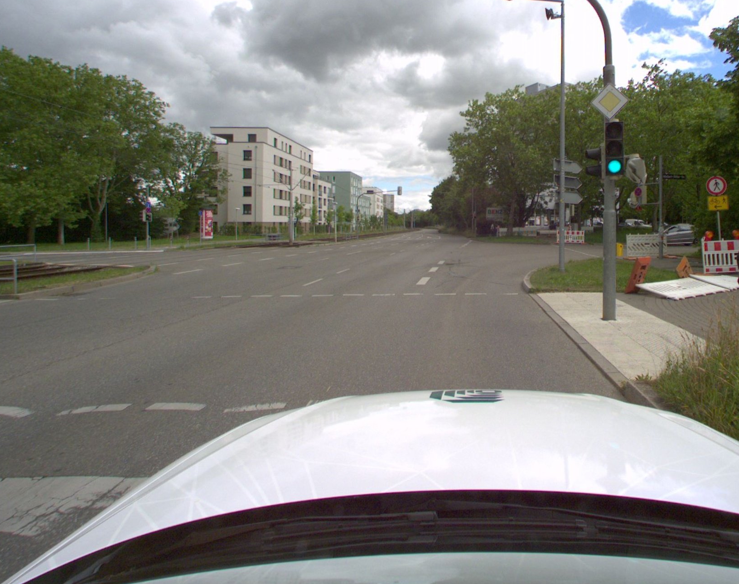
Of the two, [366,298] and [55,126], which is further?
[366,298]

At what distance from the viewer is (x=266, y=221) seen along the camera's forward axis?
7649 cm

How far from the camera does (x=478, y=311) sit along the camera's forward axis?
25.5 ft

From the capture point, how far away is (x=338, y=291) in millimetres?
11144

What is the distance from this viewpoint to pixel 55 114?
7472 millimetres

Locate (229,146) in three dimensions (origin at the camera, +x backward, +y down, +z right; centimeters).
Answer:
(-7390, -2328, -2201)

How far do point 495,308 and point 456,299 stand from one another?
1.23m

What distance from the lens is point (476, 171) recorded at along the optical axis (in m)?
39.3

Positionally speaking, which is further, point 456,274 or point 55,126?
point 456,274

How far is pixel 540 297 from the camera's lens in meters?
8.66

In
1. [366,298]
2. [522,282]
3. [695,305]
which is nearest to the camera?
[695,305]

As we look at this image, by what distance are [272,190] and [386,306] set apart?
2880 inches

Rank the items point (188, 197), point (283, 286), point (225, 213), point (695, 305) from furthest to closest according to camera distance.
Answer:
point (225, 213) > point (188, 197) > point (283, 286) > point (695, 305)

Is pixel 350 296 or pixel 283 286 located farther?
pixel 283 286

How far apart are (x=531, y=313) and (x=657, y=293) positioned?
137 inches

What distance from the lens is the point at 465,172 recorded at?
3934 cm

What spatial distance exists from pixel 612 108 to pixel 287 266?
15.0 meters

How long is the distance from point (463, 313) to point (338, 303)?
2686 millimetres

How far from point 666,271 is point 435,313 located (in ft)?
28.5

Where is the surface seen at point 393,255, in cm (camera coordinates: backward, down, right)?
(-2355, -191, 136)

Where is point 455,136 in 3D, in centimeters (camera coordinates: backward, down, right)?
(-4101, -1499, 841)

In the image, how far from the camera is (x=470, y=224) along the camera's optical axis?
2313 inches

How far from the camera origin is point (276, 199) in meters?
79.6
